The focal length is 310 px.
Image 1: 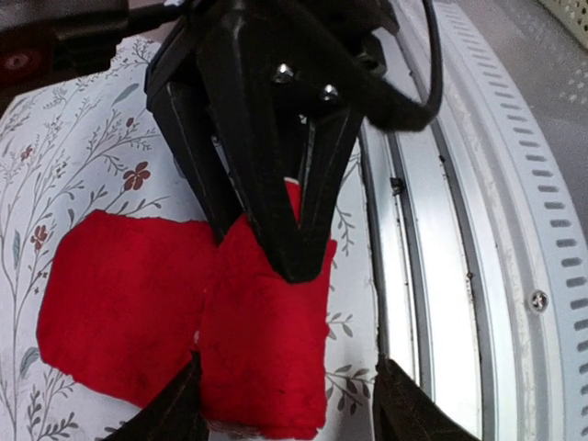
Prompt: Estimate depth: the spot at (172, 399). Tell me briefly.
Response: About 6.6 cm from the camera.

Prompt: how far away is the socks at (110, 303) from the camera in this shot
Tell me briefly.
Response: Around 11.3 cm.

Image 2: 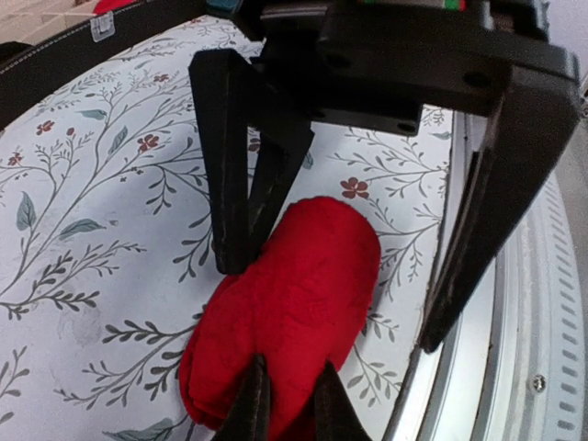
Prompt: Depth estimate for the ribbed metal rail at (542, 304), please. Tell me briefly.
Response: Depth: 14.6 cm.

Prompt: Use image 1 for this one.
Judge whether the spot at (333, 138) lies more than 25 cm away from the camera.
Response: Nope

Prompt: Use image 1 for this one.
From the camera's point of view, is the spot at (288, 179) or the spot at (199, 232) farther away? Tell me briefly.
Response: The spot at (199, 232), by depth.

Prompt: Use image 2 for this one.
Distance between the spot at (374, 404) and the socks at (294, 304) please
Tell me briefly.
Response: Best guess: 6.4 cm.

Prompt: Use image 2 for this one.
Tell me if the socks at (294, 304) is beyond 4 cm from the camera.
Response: Yep

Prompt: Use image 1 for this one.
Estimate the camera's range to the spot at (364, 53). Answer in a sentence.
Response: It's 9.9 cm away.

